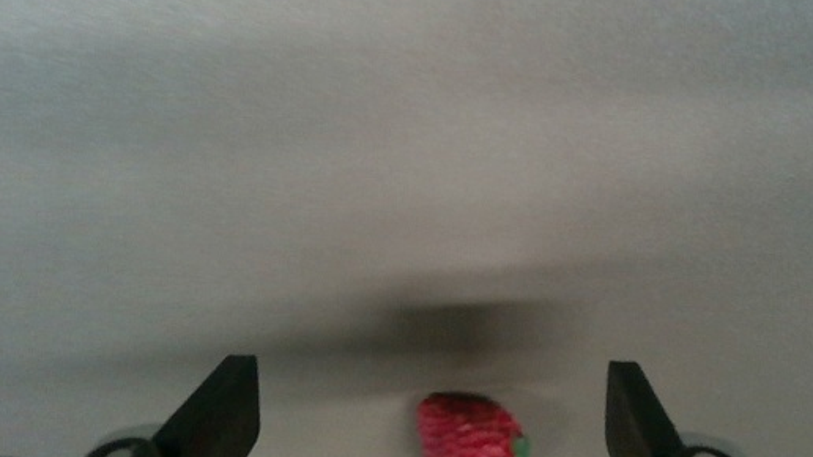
camera image wise should i go up or down to be aiming at the red strawberry
Answer in JSON. -> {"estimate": "down"}
How far past the fingertips, in the pointing direction, is the red strawberry, in metres? Answer in JSON. -> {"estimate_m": 0.009}
Before grasping the red strawberry, should you move the gripper right? Answer in JSON. -> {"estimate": true}
